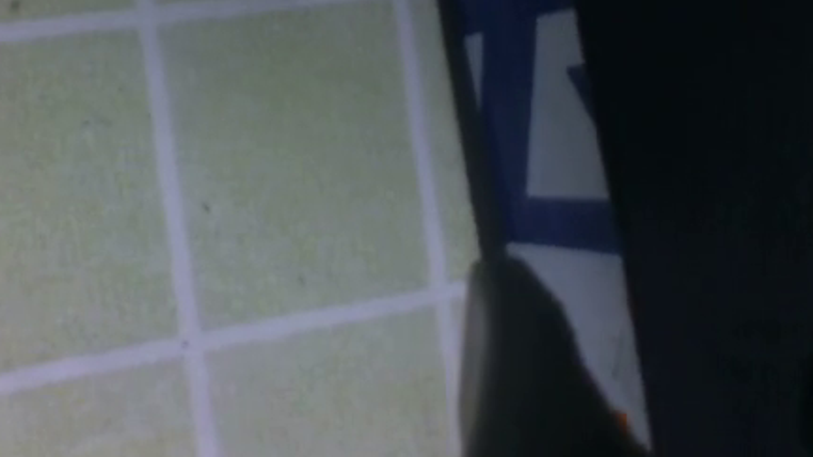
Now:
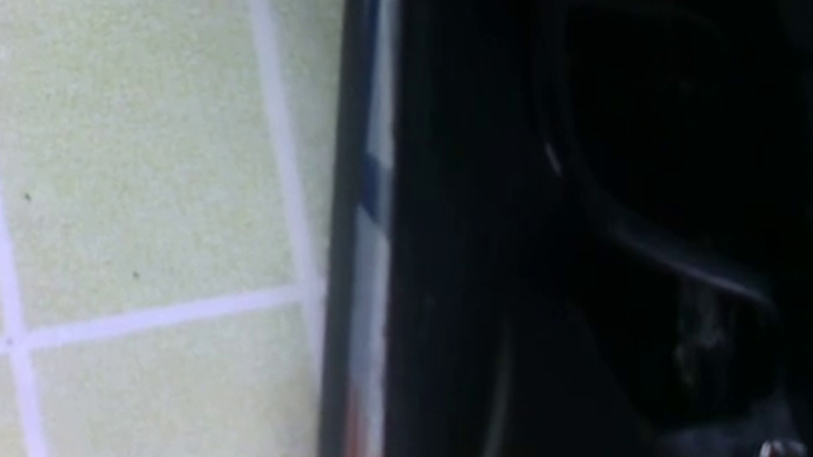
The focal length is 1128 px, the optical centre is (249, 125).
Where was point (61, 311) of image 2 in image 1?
[233, 315]
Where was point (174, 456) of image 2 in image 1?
[328, 449]
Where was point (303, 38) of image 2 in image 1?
[442, 78]
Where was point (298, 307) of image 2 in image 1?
[433, 309]
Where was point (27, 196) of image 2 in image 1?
[206, 208]
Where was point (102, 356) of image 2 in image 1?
[268, 357]
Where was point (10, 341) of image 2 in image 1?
[185, 343]
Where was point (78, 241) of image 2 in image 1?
[250, 251]
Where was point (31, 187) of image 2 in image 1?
[210, 200]
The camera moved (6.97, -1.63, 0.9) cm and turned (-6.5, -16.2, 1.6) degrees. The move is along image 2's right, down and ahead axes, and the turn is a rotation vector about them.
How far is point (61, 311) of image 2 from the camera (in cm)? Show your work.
Match in image 1: (233, 315)
Lens distortion: small
Corrected for the turn = (233, 315) rotated by (6.5, 16.2, -1.6) degrees = (562, 185)
Shift in x = 562 − 61 = 501 px
Pixels from centre = 562 − 249 = 313 px
Depth = (focal length × move right − pixels from centre × move ahead) / shift = (1128 × 6.97 − 313 × 0.9) / 501 = (7862.16 − 281.7) / 501 = 7580.46 / 501 = 15.1 cm
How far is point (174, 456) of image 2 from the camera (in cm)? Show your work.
Match in image 1: (328, 449)
Lens distortion: small
Corrected for the turn = (328, 449) rotated by (6.5, 16.2, -1.6) degrees = (666, 322)
Shift in x = 666 − 174 = 492 px
Pixels from centre = 666 − 249 = 417 px
Depth = (focal length × move right − pixels from centre × move ahead) / shift = (1128 × 6.97 − 417 × 0.9) / 492 = (7862.16 − 375.3) / 492 = 7486.86 / 492 = 15.2 cm
